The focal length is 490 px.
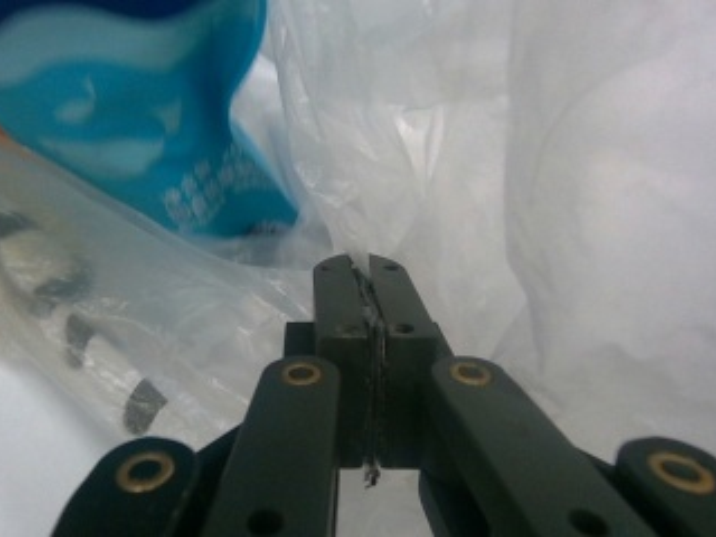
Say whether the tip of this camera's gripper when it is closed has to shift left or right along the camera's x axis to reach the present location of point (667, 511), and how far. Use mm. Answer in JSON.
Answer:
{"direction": "right", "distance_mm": 33}

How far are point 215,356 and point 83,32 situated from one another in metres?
0.08

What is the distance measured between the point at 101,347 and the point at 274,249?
0.188 ft

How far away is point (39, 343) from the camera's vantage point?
0.13m

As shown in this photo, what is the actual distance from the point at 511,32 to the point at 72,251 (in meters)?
0.20

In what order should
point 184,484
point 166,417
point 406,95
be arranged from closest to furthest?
point 184,484 < point 166,417 < point 406,95

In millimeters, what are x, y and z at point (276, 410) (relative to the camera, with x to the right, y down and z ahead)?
(-11, 19, 63)

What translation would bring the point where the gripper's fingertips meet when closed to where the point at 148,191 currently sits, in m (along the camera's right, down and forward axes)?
(-0.053, -0.027, 0.009)

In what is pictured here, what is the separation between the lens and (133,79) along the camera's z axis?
9.7cm

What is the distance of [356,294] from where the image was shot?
3.67 inches

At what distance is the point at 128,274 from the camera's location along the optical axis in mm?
140

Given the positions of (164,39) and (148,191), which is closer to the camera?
(164,39)

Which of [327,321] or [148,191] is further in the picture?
[148,191]

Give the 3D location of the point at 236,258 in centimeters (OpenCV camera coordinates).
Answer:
(-3.8, -0.3, 15.0)

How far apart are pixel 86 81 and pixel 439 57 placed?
0.522 feet

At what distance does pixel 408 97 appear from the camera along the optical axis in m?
0.20

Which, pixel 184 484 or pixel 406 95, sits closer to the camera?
pixel 184 484

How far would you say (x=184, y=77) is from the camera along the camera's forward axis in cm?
10.0

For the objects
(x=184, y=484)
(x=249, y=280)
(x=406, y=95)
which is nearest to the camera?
(x=184, y=484)

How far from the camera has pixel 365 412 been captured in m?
0.08

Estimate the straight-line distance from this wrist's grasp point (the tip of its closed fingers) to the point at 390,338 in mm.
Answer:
34

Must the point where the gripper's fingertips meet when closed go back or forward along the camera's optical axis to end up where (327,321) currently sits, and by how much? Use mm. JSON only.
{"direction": "back", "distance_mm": 30}

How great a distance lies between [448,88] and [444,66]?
0.01 meters

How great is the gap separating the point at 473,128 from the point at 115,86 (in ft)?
0.47

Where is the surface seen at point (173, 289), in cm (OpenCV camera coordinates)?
(-5.6, 0.6, 14.2)

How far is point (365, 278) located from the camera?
0.11 m

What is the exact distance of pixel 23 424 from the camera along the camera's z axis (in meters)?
0.13
